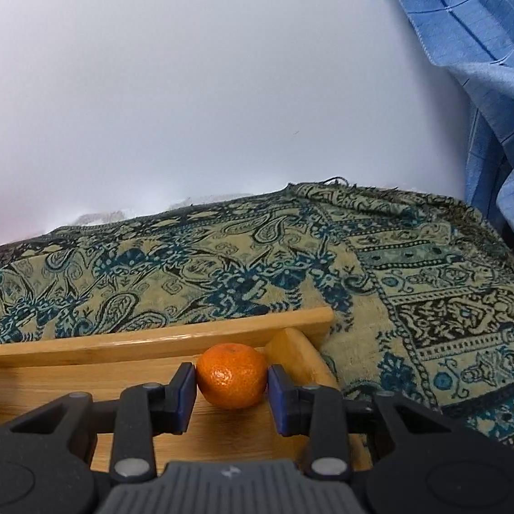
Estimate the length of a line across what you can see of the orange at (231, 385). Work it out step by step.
True span: about 2.9 cm
Edge pixels: (231, 343), (231, 408)
Apparent span = 408 - 343 = 65 px
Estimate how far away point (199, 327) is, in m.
0.205
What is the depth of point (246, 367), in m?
0.138
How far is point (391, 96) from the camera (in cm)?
40.8
